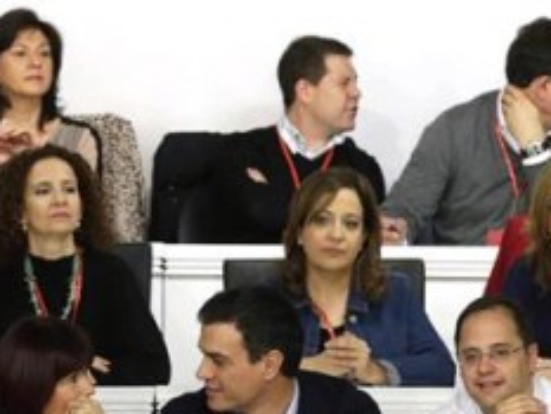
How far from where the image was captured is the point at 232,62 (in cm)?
2128

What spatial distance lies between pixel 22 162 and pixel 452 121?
110 inches

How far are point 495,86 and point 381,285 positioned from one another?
17.3ft

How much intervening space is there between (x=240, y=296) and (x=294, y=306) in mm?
1093

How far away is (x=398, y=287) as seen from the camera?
16.2 meters

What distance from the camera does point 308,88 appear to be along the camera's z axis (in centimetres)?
1875

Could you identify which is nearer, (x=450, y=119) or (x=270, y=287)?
(x=270, y=287)

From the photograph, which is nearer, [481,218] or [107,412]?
[107,412]

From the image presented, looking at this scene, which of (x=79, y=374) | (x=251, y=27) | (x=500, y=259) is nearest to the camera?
(x=79, y=374)

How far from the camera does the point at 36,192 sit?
52.8 feet

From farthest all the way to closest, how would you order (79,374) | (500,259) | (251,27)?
(251,27)
(500,259)
(79,374)

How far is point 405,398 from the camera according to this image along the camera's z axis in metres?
15.3

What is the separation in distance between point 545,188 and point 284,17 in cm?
540

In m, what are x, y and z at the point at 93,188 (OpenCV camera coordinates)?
(-0.44, -0.05, 16.24)

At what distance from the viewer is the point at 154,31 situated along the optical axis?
21270 mm

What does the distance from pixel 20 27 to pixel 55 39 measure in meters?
0.20

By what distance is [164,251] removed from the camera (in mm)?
17281

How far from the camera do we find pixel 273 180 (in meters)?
18.6

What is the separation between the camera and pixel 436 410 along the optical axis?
1468cm

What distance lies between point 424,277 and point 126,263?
973 mm

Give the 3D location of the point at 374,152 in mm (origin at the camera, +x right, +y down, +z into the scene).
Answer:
(318, -174, 21267)

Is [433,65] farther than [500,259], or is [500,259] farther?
[433,65]

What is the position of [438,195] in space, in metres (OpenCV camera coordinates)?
(0.46, -0.03, 18.58)
